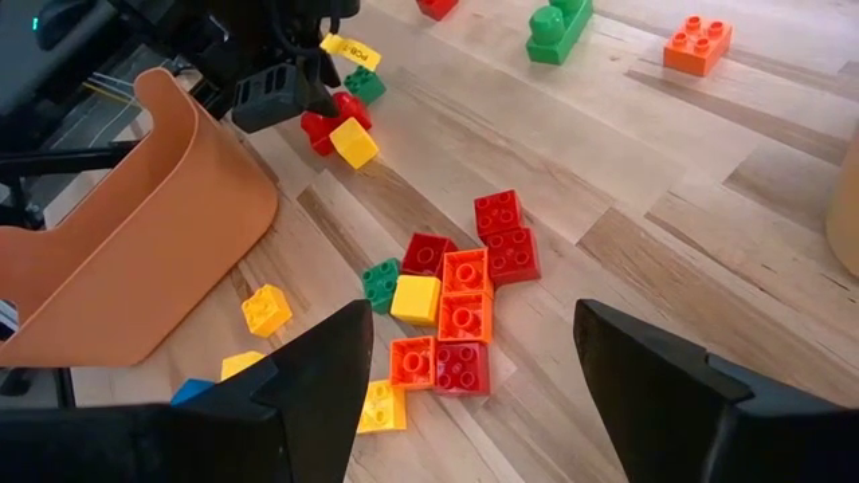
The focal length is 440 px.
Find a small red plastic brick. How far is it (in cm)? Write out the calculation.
Location: (463, 356)
Edges: (462, 342), (462, 395)
Size in pixels = 395 − 342 = 53 px
True size ≈ 3.3 cm
Distance = focal length × true size ÷ size in pixels = 440 × 3.3 ÷ 53 = 27.4 cm
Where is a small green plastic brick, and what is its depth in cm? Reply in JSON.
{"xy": [559, 19], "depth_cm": 35.2}
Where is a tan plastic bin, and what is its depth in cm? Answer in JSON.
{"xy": [105, 277], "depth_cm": 34.2}
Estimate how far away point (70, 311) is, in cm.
34.2
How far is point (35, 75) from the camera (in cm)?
74.3
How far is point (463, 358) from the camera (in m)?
0.280
